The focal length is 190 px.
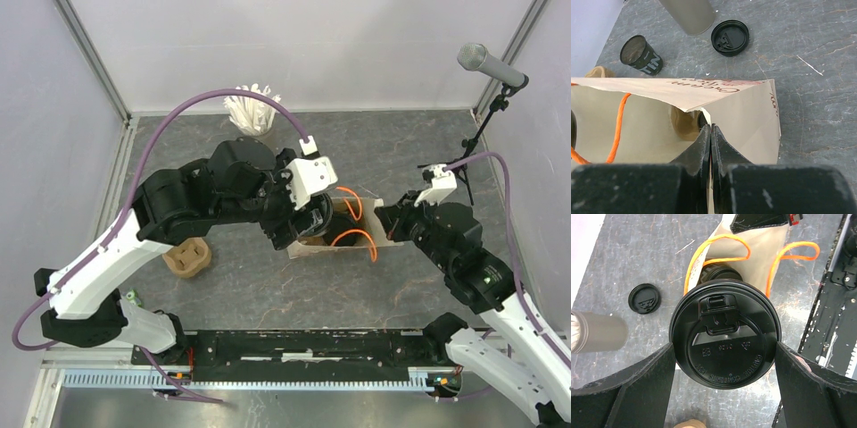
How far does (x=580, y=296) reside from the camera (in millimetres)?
656

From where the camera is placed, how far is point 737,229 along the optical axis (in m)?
0.270

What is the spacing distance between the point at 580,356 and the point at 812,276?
2.389ft

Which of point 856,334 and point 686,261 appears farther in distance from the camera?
point 686,261

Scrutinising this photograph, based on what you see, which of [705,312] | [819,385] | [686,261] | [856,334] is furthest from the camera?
[686,261]

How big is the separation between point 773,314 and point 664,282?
494 mm

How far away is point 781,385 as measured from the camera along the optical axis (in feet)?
0.405

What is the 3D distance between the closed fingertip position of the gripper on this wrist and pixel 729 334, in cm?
1.2

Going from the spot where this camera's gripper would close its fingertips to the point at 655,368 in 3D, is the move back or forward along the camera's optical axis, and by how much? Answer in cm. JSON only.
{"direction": "back", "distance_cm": 4.7}

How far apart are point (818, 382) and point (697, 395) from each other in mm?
497

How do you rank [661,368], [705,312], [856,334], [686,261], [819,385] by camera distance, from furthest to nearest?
[686,261]
[856,334]
[705,312]
[661,368]
[819,385]

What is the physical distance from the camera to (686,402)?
0.534m

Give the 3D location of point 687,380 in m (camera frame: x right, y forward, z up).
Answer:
(-0.072, 0.539, -0.163)

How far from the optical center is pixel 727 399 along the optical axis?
0.507 metres

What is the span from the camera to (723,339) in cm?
14.3

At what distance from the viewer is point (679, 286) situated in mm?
570

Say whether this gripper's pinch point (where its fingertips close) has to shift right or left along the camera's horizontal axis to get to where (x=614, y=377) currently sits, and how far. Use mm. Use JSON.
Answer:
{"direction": "left", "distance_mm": 51}

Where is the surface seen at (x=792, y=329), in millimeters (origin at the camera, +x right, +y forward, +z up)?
(202, 480, -21)

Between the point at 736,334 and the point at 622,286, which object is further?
the point at 622,286

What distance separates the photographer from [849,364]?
0.438 meters

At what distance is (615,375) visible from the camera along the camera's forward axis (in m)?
0.088

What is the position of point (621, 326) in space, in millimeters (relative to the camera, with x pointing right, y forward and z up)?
(-270, 583, -16)

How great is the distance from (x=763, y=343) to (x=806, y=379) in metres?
0.059

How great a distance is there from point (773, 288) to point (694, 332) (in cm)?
40.9

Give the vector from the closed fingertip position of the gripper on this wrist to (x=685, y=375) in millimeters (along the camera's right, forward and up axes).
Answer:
(-85, 392, -134)

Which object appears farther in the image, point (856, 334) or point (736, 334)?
point (856, 334)

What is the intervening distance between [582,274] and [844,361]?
32.19 inches
